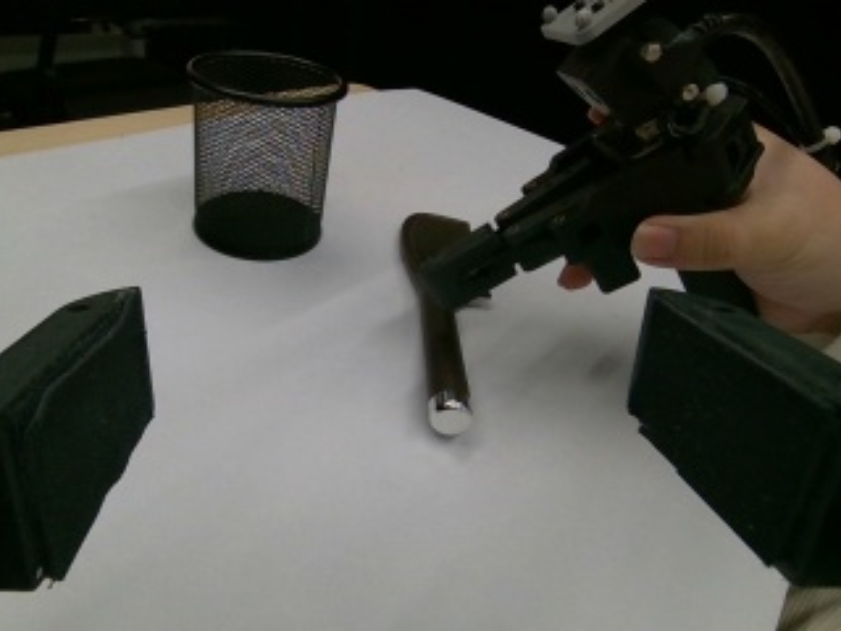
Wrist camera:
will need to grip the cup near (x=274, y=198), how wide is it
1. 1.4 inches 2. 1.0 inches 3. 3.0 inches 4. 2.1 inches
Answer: 3. 3.0 inches
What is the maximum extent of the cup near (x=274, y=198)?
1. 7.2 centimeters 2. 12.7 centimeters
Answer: 2. 12.7 centimeters
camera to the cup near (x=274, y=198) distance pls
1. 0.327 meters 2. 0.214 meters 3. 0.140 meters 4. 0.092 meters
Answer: 1. 0.327 meters
